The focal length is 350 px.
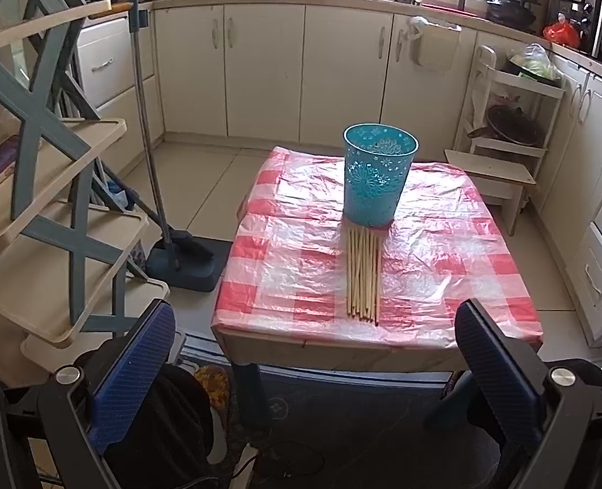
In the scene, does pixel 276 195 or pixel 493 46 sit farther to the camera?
pixel 493 46

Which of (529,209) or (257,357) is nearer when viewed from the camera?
(257,357)

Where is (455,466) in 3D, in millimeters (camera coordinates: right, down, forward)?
(365, 559, 671)

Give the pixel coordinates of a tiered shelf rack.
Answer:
(49, 153)

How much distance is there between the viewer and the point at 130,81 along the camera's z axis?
1.314 m

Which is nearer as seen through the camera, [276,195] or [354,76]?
[276,195]

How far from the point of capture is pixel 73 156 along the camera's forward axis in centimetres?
31.3

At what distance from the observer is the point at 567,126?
3.386 feet

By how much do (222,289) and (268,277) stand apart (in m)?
0.073

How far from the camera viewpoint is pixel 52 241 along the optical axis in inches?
12.07

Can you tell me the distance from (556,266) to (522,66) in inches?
32.07

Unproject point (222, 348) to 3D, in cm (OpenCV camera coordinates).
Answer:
(-12.0, 16.1, 51.5)

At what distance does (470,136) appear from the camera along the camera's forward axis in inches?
47.35

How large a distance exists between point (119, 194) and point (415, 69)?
1.253m

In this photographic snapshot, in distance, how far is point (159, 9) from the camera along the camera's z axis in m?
1.265

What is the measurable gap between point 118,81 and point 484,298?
151.3cm

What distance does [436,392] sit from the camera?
0.832 metres

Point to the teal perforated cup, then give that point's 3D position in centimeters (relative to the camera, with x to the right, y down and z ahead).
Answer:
(379, 174), at (13.0, -11.4, 56.2)

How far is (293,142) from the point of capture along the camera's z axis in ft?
5.471
